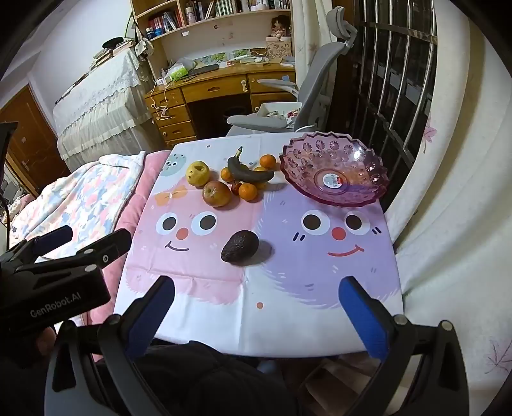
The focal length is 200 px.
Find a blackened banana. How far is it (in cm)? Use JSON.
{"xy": [250, 172], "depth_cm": 45.8}
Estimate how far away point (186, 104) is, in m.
1.222
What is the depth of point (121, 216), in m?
0.693
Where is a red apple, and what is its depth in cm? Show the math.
Pixel: (217, 193)
Edge pixels: (206, 184), (227, 205)
Span in the image = √((227 − 206)² + (205 − 184)²) = 30 px
Actual span ≈ 7.1 cm
Depth = focal length × actual span ÷ span in the image = 200 × 7.1 ÷ 30 = 47.3 cm
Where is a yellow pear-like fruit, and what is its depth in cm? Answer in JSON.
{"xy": [197, 172], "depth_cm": 49.5}
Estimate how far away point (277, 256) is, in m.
0.396
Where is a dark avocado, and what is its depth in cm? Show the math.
Pixel: (239, 246)
Edge pixels: (230, 263), (252, 232)
Span in the image = √((252 − 230)² + (263 − 232)²) = 38 px
Actual span ≈ 7.5 cm
Depth = focal length × actual span ÷ span in the image = 200 × 7.5 ÷ 38 = 39.5 cm
